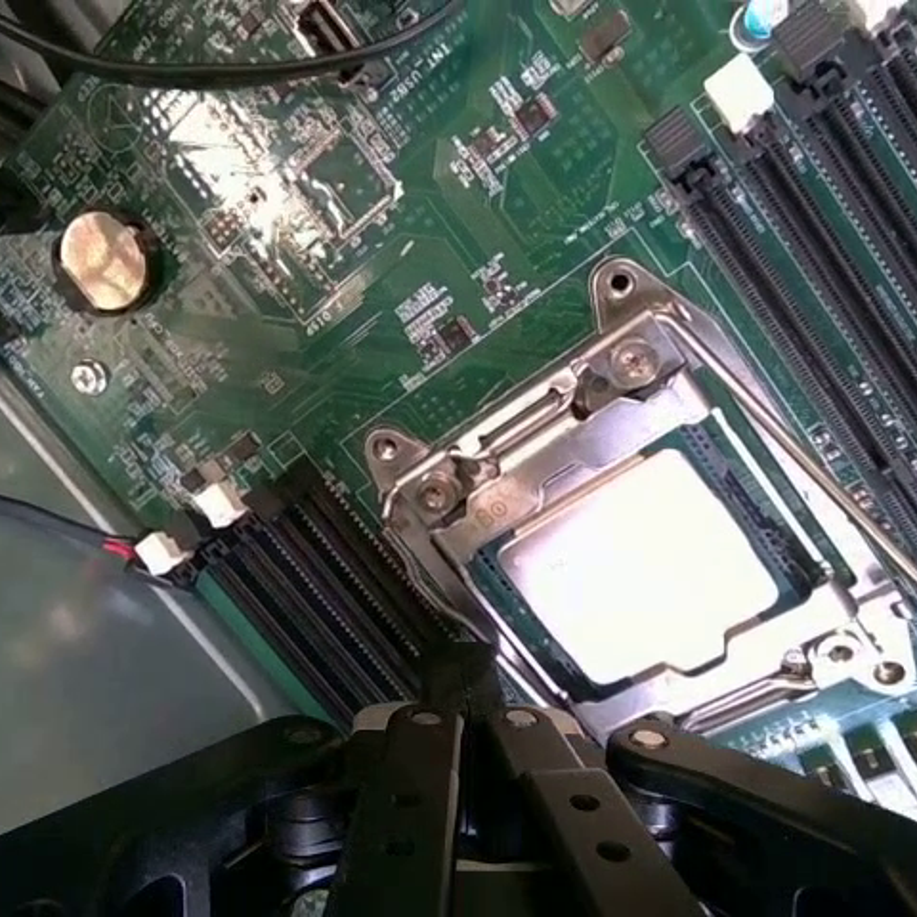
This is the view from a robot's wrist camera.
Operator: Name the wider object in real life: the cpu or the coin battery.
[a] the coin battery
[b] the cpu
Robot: [b]
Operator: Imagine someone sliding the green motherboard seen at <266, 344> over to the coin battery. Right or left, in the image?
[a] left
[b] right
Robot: [a]
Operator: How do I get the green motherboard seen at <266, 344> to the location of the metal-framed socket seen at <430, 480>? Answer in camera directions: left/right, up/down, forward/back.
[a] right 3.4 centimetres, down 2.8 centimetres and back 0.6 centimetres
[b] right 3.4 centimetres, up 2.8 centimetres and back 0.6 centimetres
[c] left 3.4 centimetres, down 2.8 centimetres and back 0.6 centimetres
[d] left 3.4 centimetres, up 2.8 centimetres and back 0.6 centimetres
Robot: [a]
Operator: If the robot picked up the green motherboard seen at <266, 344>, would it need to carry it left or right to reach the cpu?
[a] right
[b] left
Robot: [a]
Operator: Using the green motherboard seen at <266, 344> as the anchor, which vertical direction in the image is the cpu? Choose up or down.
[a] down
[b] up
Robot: [a]
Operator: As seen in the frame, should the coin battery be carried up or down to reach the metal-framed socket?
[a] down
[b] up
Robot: [a]
